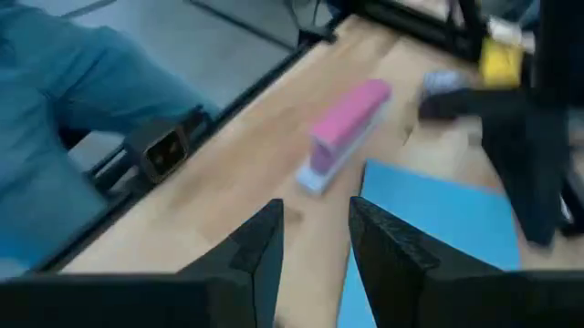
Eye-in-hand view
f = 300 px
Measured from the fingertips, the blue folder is 25.6 centimeters away.
